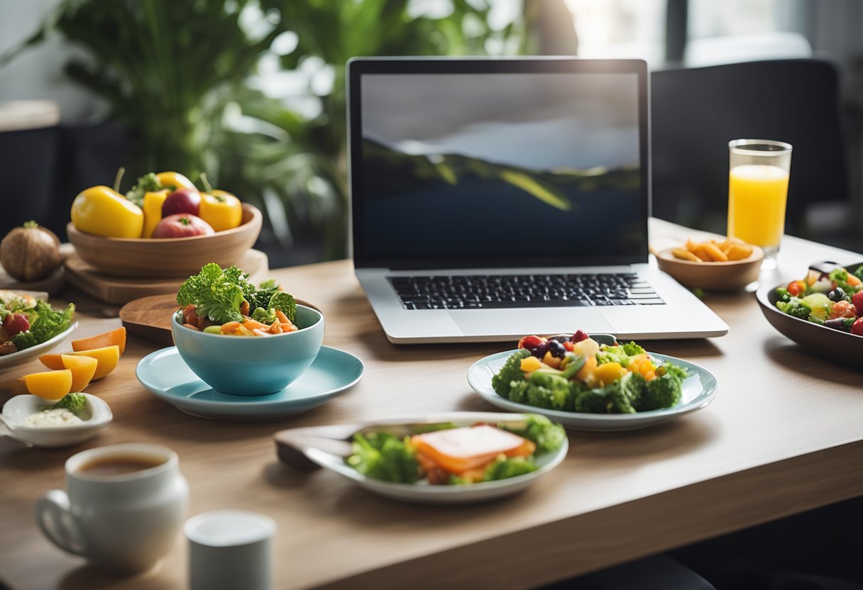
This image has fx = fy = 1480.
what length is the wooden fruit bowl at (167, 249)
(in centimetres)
19 cm
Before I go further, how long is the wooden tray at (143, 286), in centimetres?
20 cm
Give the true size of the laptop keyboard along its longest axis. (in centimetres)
26 cm
